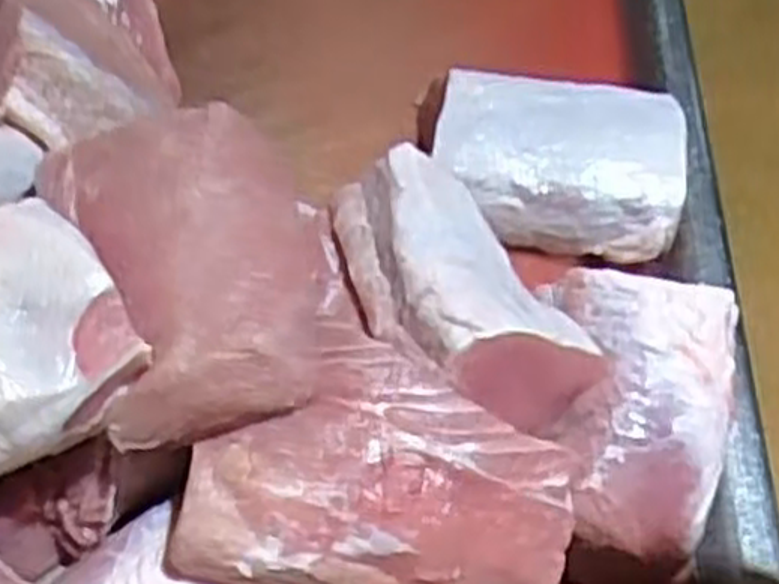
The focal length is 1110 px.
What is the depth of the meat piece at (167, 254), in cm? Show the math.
Endpoints: (151, 116), (239, 427)
Real size ~ 16.8 cm
Apparent size = sqrt((239 - 151)**2 + (427 - 116)**2) = 323 px
Distance = focal length * real size / apparent size = 1110 * 16.8 / 323 = 57.7 cm
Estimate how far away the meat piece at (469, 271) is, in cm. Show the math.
Endpoints: (354, 182), (553, 422)
Real size ~ 17.1 cm
Apparent size = sqrt((553 - 354)**2 + (422 - 182)**2) = 312 px
Distance = focal length * real size / apparent size = 1110 * 17.1 / 312 = 60.8 cm
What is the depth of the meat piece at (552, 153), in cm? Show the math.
Endpoints: (418, 141), (686, 181)
Real size ~ 17.0 cm
Apparent size = sqrt((686 - 418)**2 + (181 - 141)**2) = 271 px
Distance = focal length * real size / apparent size = 1110 * 17.0 / 271 = 69.6 cm
